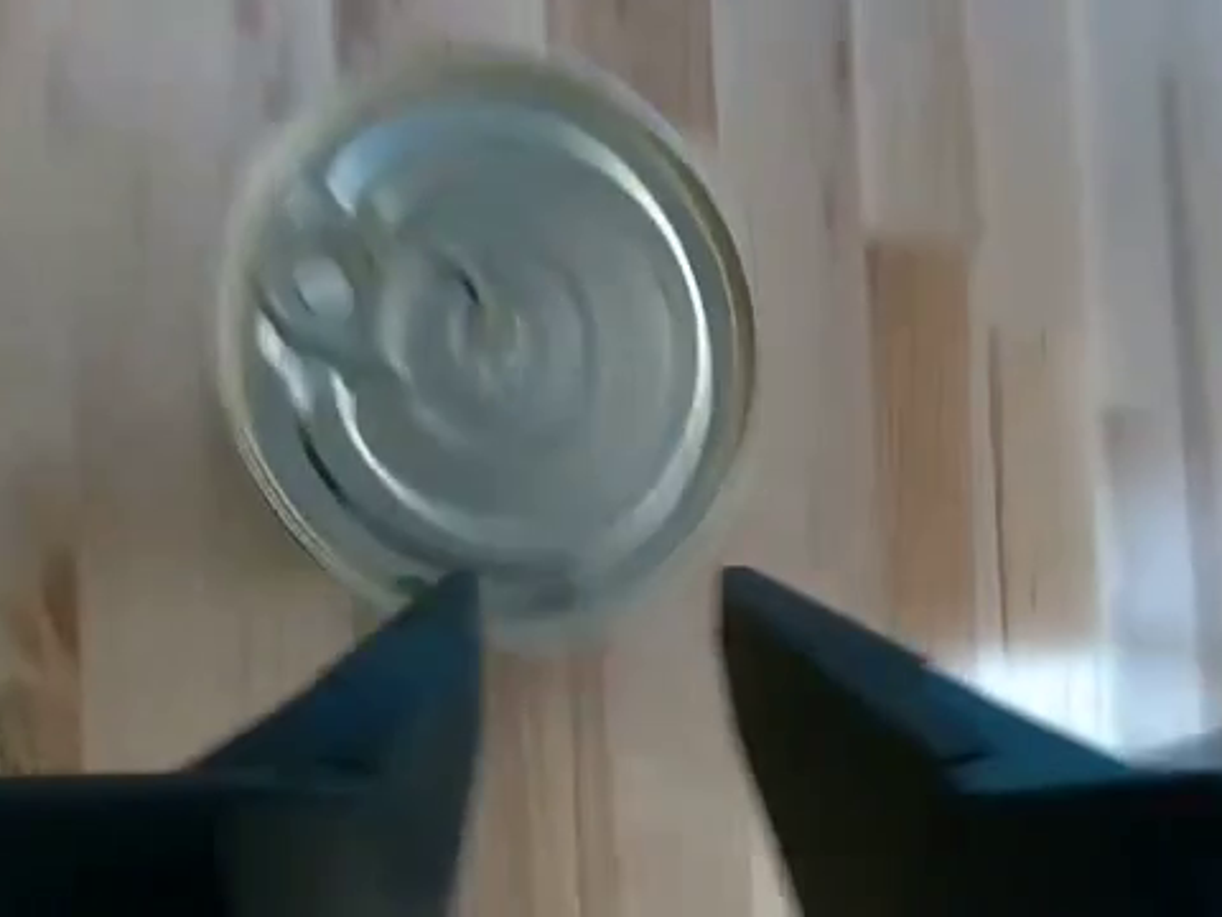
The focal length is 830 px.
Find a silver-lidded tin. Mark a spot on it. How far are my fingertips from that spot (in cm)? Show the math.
Where the fingertips would meet: at (615, 601), depth ~ 10.9 cm
Silver-lidded tin: at (487, 345), depth ~ 16.5 cm
Forward = object depth - fingertip depth = 16.5 - 10.9 = 5.6 cm
Right of the fingertips ~ -2.0 cm
Down from the fingertips ~ -4.2 cm
Distance = sqrt(forward**2 + right**2 + down**2) = sqrt(5.6**2 + (-2.0)**2 + (-4.2)**2) = 7.3 cm
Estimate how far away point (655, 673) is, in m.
0.178
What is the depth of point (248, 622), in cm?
14.4
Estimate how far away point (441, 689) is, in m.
0.077
